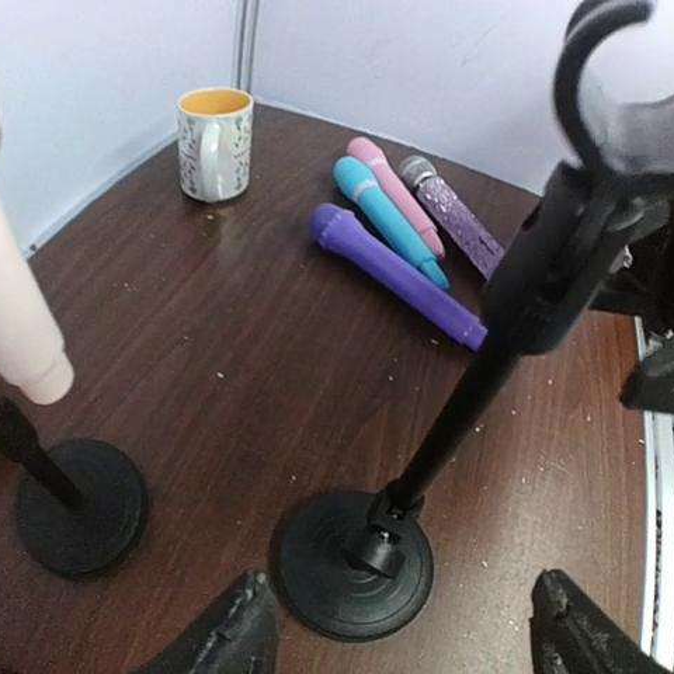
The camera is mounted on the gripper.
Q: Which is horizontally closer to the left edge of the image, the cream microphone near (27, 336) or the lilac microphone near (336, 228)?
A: the cream microphone
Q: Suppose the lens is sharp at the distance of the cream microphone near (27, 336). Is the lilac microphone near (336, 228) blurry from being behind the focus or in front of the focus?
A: behind the focus
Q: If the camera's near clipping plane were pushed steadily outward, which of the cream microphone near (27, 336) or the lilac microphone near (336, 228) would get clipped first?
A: the cream microphone
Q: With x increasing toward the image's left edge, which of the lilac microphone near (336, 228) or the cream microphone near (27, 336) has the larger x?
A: the cream microphone
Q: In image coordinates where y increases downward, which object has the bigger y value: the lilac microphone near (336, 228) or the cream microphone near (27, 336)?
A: the cream microphone
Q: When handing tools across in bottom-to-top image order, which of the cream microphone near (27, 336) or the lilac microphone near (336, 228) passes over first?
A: the cream microphone
